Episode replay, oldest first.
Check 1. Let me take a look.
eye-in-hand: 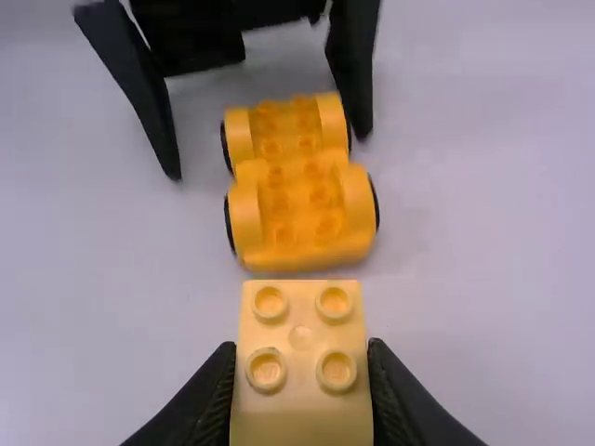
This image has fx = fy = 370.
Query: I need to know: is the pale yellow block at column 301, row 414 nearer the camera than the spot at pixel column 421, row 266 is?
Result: Yes.
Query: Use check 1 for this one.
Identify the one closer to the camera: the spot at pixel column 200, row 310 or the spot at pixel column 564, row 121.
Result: The spot at pixel column 200, row 310.
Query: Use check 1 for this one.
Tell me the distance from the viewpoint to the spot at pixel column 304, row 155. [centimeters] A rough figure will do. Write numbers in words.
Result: Sixteen centimetres.
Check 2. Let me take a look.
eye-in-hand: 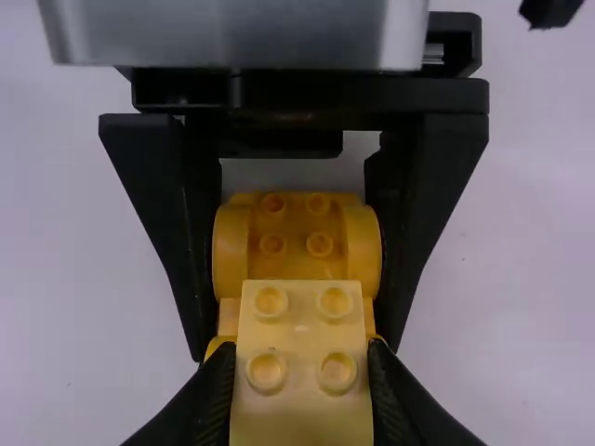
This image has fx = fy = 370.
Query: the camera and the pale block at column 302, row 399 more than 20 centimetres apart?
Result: No.
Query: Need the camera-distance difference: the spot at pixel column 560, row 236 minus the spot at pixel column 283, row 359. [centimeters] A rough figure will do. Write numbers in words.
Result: Seven centimetres.
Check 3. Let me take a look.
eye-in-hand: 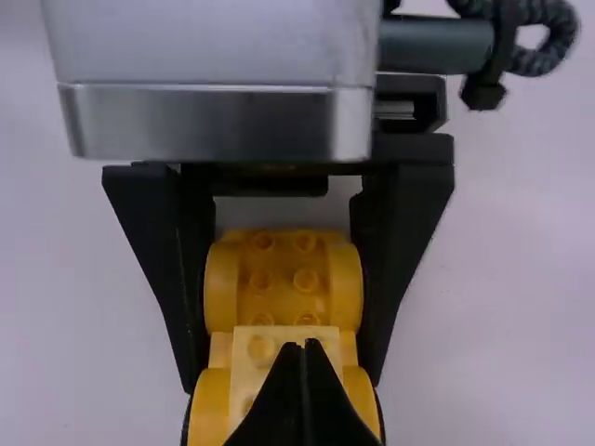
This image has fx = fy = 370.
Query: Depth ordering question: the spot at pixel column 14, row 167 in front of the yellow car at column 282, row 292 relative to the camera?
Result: No.
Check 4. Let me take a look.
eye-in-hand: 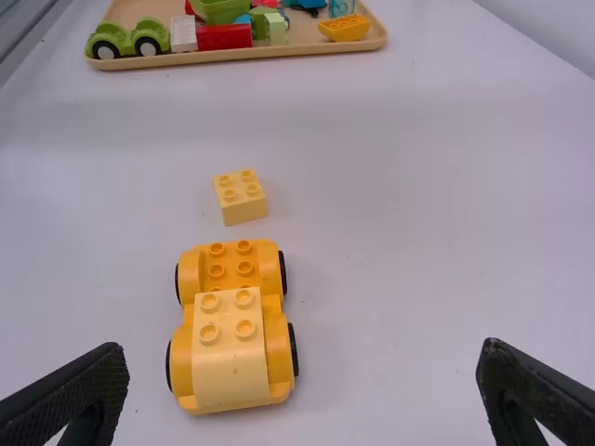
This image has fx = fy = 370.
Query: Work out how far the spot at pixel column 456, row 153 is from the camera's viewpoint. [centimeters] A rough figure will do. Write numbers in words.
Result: Thirty-two centimetres.
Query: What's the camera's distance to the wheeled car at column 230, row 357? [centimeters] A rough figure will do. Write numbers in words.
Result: Sixteen centimetres.
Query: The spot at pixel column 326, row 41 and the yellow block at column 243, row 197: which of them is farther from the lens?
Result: The spot at pixel column 326, row 41.
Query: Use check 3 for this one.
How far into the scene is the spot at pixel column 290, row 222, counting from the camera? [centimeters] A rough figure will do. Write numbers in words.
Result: Seventeen centimetres.
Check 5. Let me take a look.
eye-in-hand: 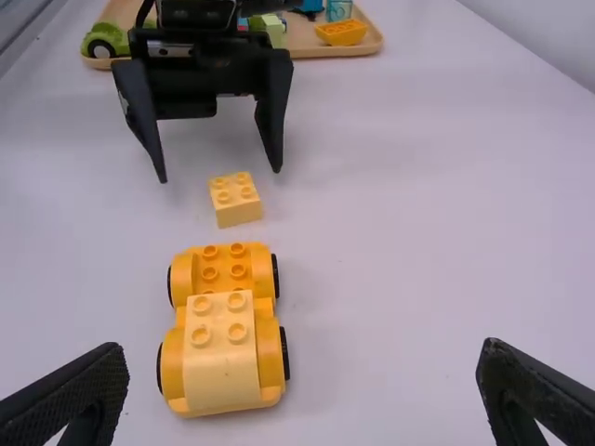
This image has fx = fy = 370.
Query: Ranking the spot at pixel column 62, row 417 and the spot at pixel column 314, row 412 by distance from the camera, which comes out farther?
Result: The spot at pixel column 314, row 412.
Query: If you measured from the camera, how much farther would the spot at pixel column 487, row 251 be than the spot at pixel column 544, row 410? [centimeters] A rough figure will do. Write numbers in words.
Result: Eighteen centimetres.
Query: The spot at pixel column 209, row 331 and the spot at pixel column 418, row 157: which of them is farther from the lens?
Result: The spot at pixel column 418, row 157.
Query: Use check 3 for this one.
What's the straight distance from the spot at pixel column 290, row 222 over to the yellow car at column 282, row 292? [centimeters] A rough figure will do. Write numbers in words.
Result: Six centimetres.
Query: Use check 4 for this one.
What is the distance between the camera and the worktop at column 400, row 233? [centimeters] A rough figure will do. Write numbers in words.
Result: Twenty-six centimetres.
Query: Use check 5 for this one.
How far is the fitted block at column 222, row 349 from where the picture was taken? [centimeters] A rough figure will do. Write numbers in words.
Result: Sixteen centimetres.
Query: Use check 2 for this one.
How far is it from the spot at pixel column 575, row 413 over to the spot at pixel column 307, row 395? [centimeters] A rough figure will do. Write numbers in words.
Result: Eleven centimetres.
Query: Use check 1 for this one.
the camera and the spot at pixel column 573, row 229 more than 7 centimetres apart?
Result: Yes.
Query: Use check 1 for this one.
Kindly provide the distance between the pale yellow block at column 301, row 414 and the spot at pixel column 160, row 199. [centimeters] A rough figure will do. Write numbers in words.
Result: Fourteen centimetres.
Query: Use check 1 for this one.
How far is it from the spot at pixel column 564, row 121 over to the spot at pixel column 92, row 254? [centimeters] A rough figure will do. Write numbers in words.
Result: Twenty-five centimetres.
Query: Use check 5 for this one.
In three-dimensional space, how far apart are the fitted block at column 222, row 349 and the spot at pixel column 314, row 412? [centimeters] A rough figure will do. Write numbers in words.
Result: Six centimetres.
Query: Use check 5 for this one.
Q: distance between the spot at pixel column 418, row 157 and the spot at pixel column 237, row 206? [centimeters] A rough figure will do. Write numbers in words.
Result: Seventeen centimetres.
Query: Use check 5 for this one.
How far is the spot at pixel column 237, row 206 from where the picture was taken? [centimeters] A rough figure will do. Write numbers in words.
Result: Twenty-five centimetres.
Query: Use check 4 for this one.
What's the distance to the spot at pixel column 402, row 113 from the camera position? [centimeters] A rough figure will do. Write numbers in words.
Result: Thirty-six centimetres.
